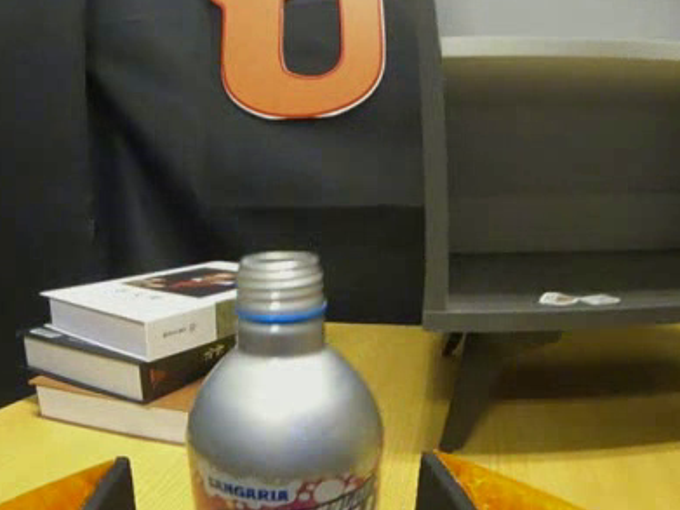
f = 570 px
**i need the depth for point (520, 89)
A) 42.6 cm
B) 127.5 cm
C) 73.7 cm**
A)

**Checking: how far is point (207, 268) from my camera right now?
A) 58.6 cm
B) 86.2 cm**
A)

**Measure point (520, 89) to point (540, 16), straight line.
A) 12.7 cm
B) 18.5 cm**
B)

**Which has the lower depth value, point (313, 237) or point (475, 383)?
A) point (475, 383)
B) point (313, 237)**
A)

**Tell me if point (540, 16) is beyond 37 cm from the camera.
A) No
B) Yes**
B)

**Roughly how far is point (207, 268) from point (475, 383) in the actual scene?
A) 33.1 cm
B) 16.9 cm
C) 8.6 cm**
A)

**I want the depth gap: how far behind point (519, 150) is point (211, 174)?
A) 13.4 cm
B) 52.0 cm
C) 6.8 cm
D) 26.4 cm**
D)

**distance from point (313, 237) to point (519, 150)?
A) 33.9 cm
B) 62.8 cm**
A)

